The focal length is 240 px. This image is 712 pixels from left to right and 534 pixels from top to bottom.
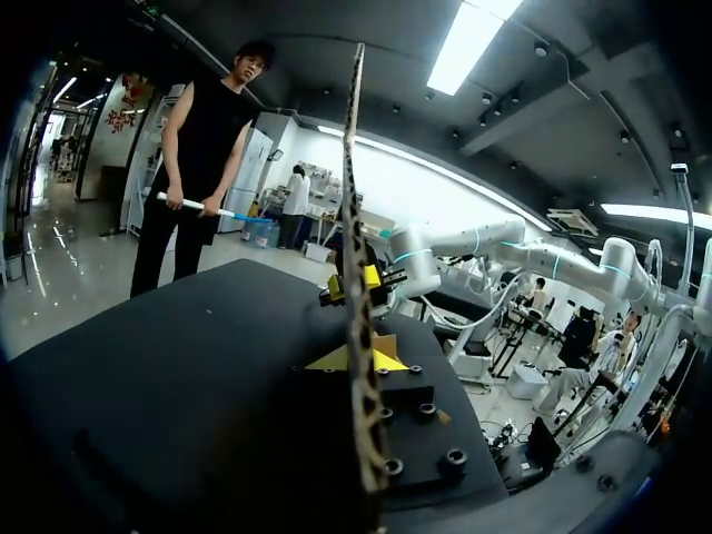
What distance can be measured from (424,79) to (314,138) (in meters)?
2.771

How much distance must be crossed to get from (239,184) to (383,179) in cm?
280.2

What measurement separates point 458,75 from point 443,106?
81.64 inches

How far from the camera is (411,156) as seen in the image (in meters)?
4.461

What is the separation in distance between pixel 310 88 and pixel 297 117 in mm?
713

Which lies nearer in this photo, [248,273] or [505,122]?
[248,273]

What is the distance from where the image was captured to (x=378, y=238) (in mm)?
4464

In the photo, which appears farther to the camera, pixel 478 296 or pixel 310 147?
pixel 310 147

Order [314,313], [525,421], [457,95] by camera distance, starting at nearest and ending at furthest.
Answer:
[314,313] → [525,421] → [457,95]

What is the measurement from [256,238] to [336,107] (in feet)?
10.021

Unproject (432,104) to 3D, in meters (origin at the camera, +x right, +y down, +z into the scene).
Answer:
(1.247, -2.651, 3.170)

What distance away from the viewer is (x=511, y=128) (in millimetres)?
2336

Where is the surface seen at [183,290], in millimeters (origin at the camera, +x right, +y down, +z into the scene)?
(-374, 63, 399)

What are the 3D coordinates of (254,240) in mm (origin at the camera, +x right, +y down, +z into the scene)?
(-1684, -334, 3546)

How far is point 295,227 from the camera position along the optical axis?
4.143 m

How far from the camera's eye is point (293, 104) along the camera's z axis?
4016mm

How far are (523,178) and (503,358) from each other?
4.087m

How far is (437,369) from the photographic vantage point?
0.477 m

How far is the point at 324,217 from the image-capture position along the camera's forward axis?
4303mm

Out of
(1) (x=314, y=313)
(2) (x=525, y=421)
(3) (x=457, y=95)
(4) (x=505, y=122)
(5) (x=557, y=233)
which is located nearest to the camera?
(1) (x=314, y=313)

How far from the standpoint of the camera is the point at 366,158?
4574 millimetres

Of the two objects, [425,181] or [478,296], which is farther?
[425,181]

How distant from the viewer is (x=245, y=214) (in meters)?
3.884
